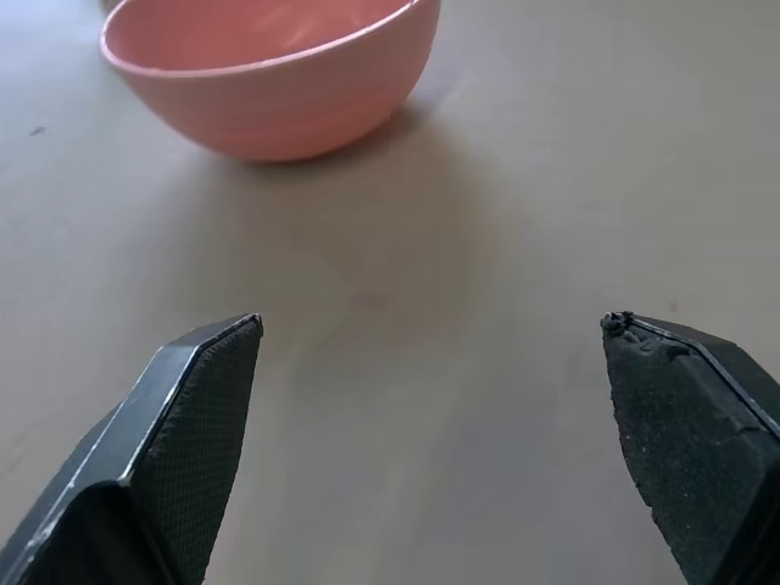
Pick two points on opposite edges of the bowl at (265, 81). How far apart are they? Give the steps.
Physical size ≈ 9.9 cm
Edge pixels: (124, 81), (417, 81)
Size in pixels = 417 - 124 = 293 px
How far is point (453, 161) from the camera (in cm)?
18.3
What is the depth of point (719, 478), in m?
0.064
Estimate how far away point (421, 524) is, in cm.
10.1
